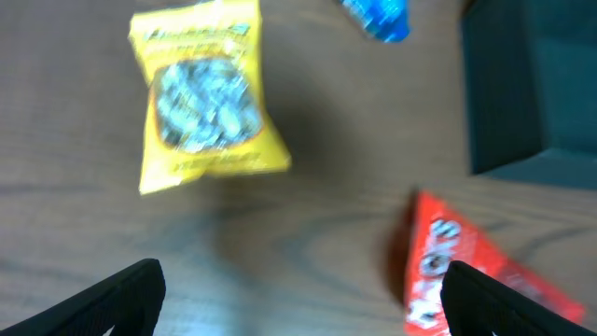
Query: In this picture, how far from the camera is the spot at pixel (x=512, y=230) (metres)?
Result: 0.279 metres
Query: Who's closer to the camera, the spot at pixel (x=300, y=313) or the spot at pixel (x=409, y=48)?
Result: The spot at pixel (x=300, y=313)
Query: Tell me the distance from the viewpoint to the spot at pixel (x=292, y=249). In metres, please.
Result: 0.246 metres
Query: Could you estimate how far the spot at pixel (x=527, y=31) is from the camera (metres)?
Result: 0.241 metres
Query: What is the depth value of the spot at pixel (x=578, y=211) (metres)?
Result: 0.296 metres
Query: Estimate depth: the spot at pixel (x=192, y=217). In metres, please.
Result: 0.240 metres
